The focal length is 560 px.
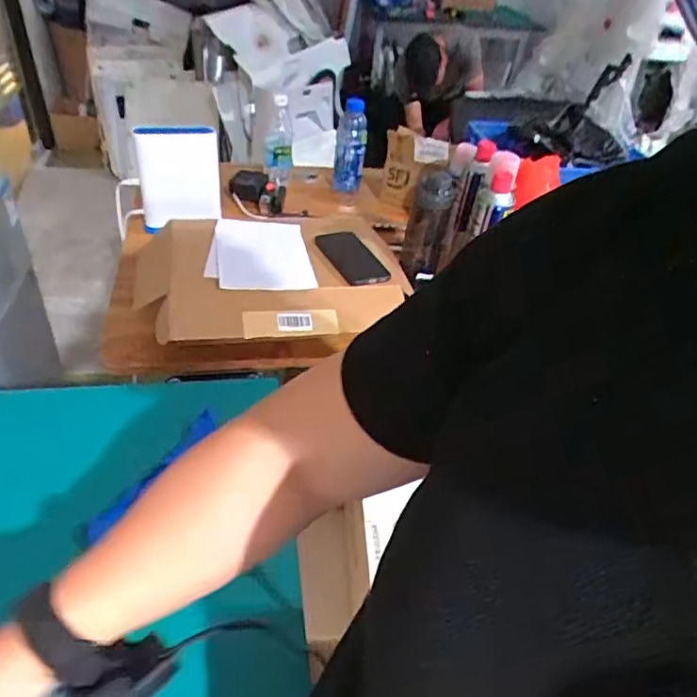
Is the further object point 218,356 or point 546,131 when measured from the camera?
point 546,131

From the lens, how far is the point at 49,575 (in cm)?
59.6

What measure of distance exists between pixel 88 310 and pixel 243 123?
0.849 meters

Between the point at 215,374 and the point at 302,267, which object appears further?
the point at 302,267

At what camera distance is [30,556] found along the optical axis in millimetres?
597

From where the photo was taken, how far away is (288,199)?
125.1cm

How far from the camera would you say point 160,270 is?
0.983 m

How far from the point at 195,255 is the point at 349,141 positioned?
497mm

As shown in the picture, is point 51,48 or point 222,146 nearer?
point 222,146

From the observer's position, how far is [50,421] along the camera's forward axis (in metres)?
0.695

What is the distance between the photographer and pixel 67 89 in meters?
2.236

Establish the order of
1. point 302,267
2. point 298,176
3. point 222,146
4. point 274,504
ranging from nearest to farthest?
point 274,504 → point 302,267 → point 298,176 → point 222,146

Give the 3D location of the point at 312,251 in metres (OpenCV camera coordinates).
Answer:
(-0.065, -0.174, 1.011)

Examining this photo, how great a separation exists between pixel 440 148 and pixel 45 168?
165.4 centimetres

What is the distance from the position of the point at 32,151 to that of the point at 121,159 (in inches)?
18.48

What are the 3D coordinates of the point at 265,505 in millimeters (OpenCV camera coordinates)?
(-52, 98, 351)

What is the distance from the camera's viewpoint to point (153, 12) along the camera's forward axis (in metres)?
1.844

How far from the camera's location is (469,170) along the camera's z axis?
41.48 inches

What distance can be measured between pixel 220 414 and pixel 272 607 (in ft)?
0.922

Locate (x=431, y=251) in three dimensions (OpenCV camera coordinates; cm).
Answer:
(15.8, -18.4, 106.4)

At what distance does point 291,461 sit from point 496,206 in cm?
75.8

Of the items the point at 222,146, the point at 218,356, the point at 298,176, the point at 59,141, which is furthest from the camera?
the point at 59,141

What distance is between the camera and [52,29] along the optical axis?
2.046 meters
